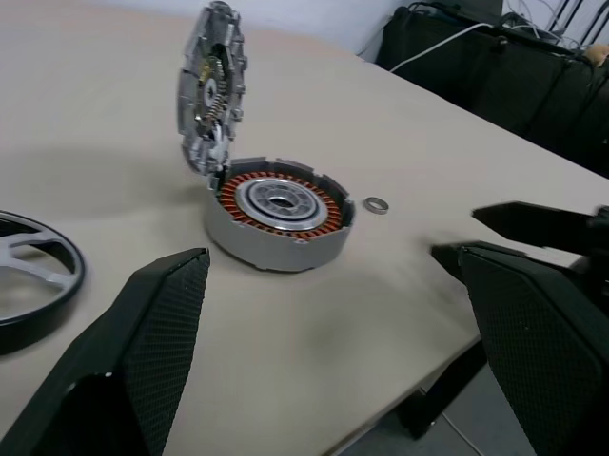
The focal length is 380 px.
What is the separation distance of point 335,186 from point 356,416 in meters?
0.148

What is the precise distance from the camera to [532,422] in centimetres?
7.1

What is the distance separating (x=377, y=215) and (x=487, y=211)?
0.264ft

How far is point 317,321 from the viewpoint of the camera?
19.4 cm

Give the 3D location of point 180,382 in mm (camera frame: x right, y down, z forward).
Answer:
(-27, 33, 81)

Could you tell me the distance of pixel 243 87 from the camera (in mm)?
244

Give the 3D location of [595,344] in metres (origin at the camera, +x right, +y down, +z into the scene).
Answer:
(0.047, 0.018, 0.058)

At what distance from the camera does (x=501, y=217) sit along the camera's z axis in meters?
0.255

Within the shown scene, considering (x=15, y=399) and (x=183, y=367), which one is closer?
(x=183, y=367)

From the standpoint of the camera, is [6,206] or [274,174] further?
[274,174]

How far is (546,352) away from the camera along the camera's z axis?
67mm

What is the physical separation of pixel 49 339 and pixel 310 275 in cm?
13.0

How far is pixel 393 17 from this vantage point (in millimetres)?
989

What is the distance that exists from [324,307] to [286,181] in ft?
0.306

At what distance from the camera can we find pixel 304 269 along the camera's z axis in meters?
0.215

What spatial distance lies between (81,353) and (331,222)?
18.1cm

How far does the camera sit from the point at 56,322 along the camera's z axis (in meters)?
0.152

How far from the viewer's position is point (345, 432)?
15.1 cm

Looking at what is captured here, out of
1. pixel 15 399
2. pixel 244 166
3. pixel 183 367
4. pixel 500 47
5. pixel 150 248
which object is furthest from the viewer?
pixel 500 47

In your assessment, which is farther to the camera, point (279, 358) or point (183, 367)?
point (279, 358)

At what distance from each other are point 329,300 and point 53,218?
15.8 centimetres

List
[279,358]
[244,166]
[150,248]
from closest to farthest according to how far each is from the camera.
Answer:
[279,358] → [150,248] → [244,166]

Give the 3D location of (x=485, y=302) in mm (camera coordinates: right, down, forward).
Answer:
(44, 17, 90)
